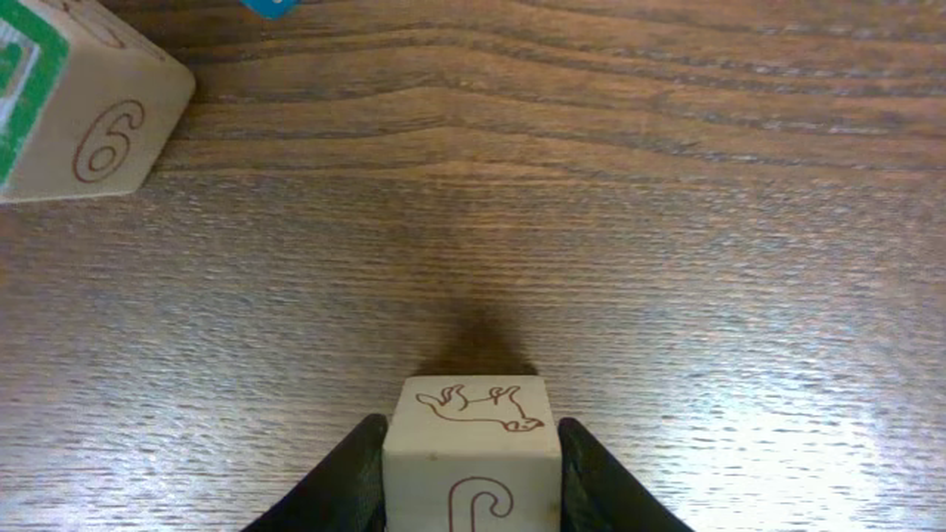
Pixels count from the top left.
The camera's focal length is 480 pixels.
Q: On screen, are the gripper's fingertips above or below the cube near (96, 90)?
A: Below
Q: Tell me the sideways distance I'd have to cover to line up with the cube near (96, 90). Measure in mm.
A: Left 61 mm
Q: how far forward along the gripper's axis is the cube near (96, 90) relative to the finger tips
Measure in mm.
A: 10 mm
